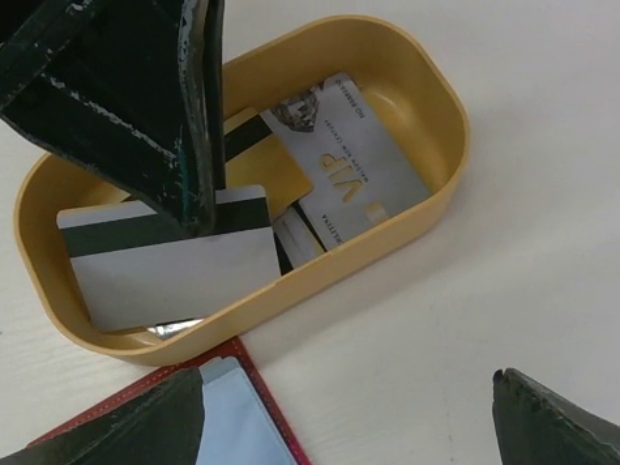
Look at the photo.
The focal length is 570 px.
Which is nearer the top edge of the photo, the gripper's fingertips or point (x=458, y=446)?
The gripper's fingertips are closer to the top edge than point (x=458, y=446).
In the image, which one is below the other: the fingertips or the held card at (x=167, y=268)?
In the image, the fingertips are below the held card at (x=167, y=268).
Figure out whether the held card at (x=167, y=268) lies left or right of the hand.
Left, no doubt.
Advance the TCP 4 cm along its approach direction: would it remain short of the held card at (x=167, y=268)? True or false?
True.
